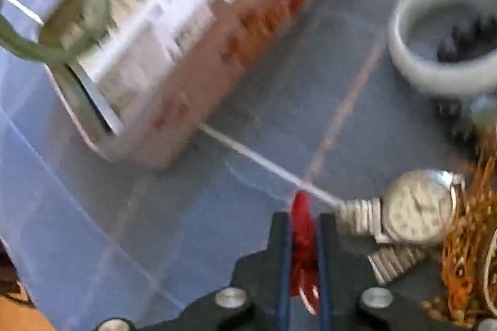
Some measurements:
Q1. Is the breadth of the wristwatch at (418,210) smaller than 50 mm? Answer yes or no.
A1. yes

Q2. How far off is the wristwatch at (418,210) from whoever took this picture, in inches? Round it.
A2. approx. 6 in

